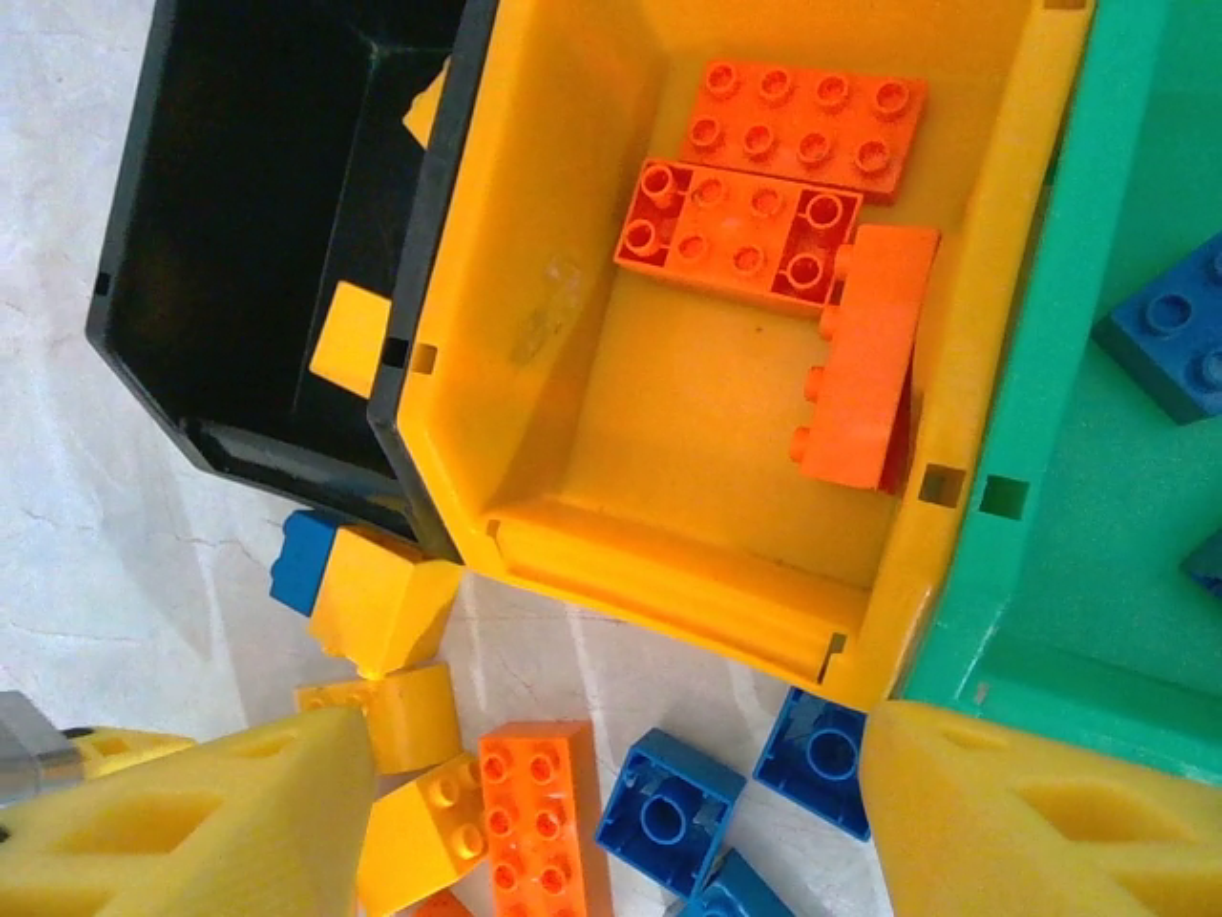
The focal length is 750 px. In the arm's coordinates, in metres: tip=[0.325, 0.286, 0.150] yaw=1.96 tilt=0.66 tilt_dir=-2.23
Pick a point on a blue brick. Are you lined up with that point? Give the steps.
Blue brick: at (1165, 335)
Spot straight below the gripper: (757, 640)
Offset right in the image ≈ 0.091 m
Offset up in the image ≈ 0.069 m
Image right, in the arm's axes = (cos(yaw), sin(yaw)) = (cos(1.96), sin(1.96)) = (-0.379, 0.925)
Image up, in the arm's axes = (-sin(yaw), cos(yaw)) = (-0.925, -0.379)
Move = offset right × image right + offset up × image up = 0.091 × (-0.379, 0.925) + 0.069 × (-0.925, -0.379) = (-0.098, 0.058) m
Goal = tip + move = (0.325, 0.286) + (-0.098, 0.058) = (0.227, 0.344) m
Distance to move = √((-0.098)² + 0.058²) = 0.114 m
Lined up (within 0.02 m)? 0.114 ≥ 0.02, so no
